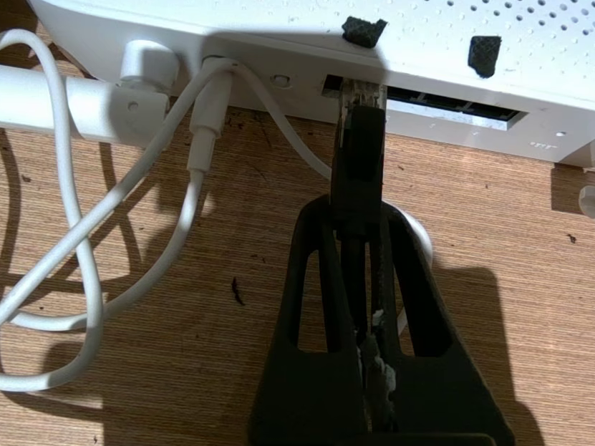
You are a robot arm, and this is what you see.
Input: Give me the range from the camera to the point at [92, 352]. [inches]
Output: 3.8 in.
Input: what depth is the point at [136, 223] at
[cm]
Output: 13.5 cm.
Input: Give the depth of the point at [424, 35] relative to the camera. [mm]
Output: 118 mm.
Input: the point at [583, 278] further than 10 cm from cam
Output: Yes.
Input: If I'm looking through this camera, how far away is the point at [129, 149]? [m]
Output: 0.141 m.
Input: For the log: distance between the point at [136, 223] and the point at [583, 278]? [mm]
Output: 140 mm.
